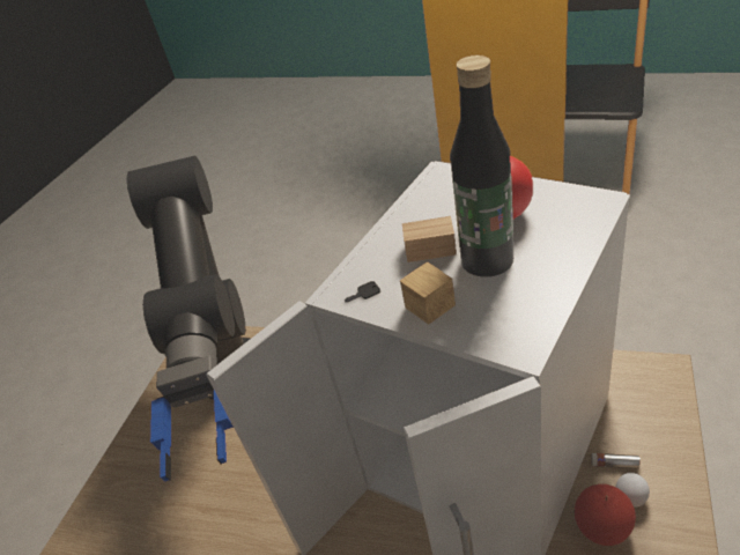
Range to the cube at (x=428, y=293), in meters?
0.643 m.
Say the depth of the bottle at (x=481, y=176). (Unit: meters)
0.620 m.
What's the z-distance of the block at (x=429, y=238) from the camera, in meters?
0.725 m.
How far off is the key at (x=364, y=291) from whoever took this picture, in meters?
0.716 m.
